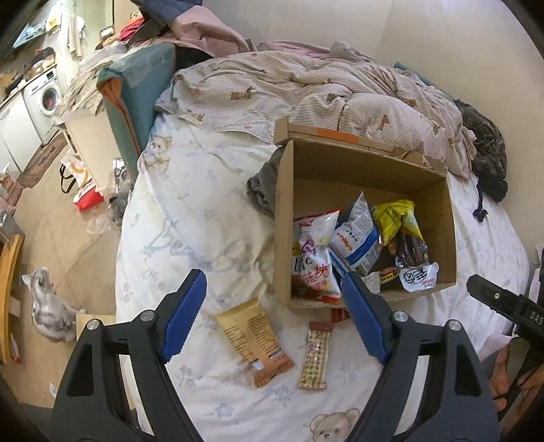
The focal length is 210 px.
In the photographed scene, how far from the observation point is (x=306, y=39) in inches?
42.28

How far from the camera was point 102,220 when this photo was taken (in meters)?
0.76

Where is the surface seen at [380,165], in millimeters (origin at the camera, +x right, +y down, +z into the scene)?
(150, -75, 261)

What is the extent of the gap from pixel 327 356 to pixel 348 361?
0.04 metres

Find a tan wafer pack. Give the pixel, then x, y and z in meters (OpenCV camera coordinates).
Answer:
(253, 342), at (-0.024, 0.147, 0.217)

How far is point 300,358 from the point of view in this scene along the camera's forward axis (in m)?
0.22

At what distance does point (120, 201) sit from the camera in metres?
0.63

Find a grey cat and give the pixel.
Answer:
(50,303)

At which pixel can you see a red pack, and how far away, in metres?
(340, 313), 0.257 metres

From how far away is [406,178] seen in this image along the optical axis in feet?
0.94

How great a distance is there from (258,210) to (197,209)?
10.4 centimetres

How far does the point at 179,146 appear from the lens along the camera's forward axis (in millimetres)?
424

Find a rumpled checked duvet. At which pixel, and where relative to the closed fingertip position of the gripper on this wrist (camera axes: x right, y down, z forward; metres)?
(306,88), offset (0.099, -0.418, 0.401)

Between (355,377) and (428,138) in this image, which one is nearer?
(355,377)

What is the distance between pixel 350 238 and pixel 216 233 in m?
0.20

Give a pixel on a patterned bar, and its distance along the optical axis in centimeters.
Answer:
[315,355], 22.1 centimeters

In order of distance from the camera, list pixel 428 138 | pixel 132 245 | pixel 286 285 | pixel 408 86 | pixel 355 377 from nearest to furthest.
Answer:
pixel 286 285 → pixel 355 377 → pixel 132 245 → pixel 428 138 → pixel 408 86

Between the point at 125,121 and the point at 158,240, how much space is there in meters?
0.28

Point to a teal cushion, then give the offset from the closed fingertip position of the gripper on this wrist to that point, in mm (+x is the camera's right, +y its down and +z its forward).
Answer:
(135, 99), offset (-293, -289, 191)

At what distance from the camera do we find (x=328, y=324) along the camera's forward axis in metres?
0.25

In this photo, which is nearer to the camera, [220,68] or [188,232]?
[188,232]

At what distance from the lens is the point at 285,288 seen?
0.623ft

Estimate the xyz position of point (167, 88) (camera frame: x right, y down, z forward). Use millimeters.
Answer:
(-342, -420, 520)
